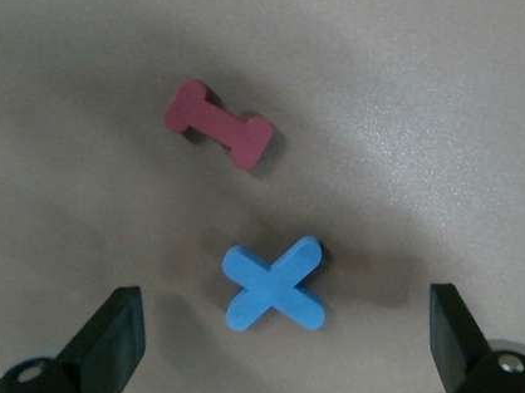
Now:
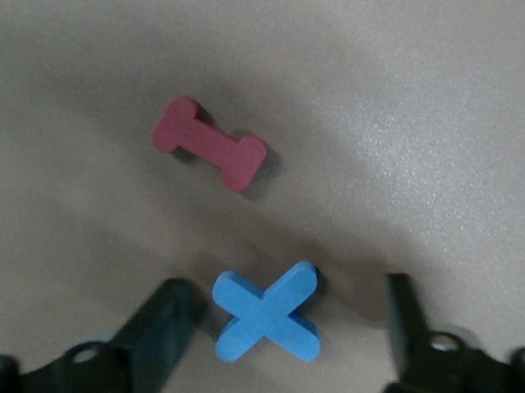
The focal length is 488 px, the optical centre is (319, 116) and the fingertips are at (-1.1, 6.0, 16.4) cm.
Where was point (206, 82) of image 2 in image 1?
[214, 66]
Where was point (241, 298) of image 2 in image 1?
[250, 270]
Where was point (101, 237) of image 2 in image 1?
[108, 218]
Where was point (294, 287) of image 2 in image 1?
[300, 260]
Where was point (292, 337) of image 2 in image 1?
[298, 307]
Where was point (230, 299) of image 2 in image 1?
[239, 272]
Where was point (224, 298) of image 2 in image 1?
[233, 270]
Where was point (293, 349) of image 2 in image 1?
[299, 319]
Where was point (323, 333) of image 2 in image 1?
[327, 303]
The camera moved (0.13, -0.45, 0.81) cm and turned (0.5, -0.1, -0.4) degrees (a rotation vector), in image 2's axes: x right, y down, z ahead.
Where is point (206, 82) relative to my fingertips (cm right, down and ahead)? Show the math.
Same point in image 1: (214, 66)
Lens distortion: small
Without the rotation = (214, 66) rotated by (-0.5, 0.1, 0.4) degrees = (215, 70)
Disparity in y = 70 − 82 = -12 px
Pixels from centre = 70 − 116 = -46 px
Depth = (focal length × move down − pixels from centre × move ahead) ÷ disparity = (488 × (-0.45) − (-46) × 0.81) ÷ (-12) = (-219.6 − (-37.26)) ÷ (-12) = -182.34 ÷ (-12) = 15.2 cm
Right of the camera = (x − centre x) × depth ÷ focal length = (206 − 319) × 15.2 ÷ 488 = -3.5 cm
Down from the camera = (y − centre y) × depth ÷ focal length = (82 − 116) × 15.2 ÷ 488 = -1.1 cm
Offset = (right, down, depth) − fingertips = (-3.5, -1.1, 15.2) − (-1.1, 6.0, 16.4) = (-2.4, -7.1, -1.2) cm
Between the fingers? no
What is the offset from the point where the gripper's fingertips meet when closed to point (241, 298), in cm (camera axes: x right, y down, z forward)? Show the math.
Same point in image 1: (250, 270)
Lens distortion: small
Without the rotation = (250, 270) rotated by (-0.5, 0.1, 0.4) degrees = (250, 274)
Disparity in y = 274 − 298 = -24 px
Pixels from centre = 274 − 116 = 158 px
Depth = (focal length × move down − pixels from centre × move ahead) ÷ disparity = (488 × (-0.45) − 158 × 0.81) ÷ (-24) = (-219.6 − 127.98) ÷ (-24) = -347.58 ÷ (-24) = 14.5 cm
Right of the camera = (x − centre x) × depth ÷ focal length = (241 − 319) × 14.5 ÷ 488 = -2.3 cm
Down from the camera = (y − centre y) × depth ÷ focal length = (298 − 116) × 14.5 ÷ 488 = 5.4 cm
Offset = (right, down, depth) − fingertips = (-2.3, 5.4, 14.5) − (-1.1, 6.0, 16.4) = (-1.2, -0.6, -1.9) cm
Between the fingers? yes
